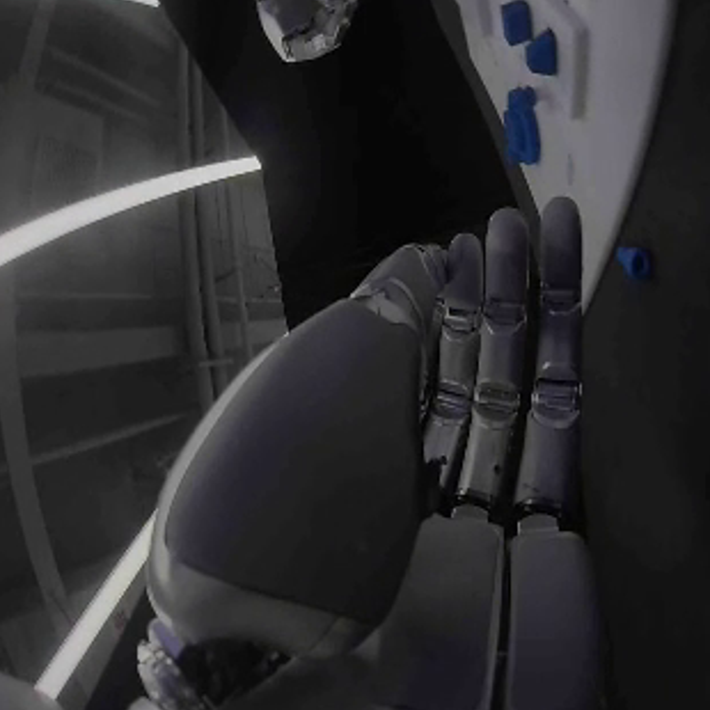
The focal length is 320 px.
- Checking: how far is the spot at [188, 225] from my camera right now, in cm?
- around 207.3 cm
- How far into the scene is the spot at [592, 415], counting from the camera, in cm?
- around 26.6 cm
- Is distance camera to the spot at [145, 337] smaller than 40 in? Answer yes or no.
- no
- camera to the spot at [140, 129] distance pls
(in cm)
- around 197.7 cm
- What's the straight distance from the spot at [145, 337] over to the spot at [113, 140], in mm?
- around 1346 mm
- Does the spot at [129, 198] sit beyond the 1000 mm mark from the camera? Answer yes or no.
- yes
